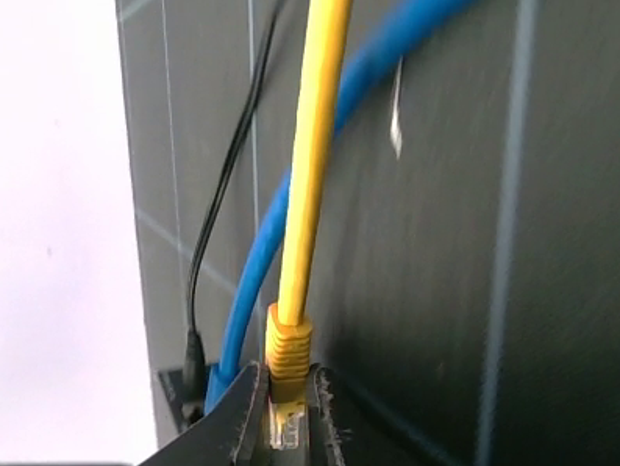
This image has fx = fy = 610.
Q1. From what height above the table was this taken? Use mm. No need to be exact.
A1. Approximately 63 millimetres

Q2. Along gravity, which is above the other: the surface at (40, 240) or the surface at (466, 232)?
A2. The surface at (40, 240)

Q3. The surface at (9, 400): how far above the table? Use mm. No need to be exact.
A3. Approximately 93 millimetres

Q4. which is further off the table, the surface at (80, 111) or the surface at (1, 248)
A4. The surface at (1, 248)

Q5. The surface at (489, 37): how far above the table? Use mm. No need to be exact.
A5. Approximately 0 millimetres

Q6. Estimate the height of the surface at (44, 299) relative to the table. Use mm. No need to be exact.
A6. Approximately 60 millimetres

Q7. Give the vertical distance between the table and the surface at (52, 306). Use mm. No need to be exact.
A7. Approximately 55 millimetres

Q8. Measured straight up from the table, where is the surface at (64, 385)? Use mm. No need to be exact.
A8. Approximately 55 millimetres

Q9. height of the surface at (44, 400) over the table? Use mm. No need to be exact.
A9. Approximately 70 millimetres

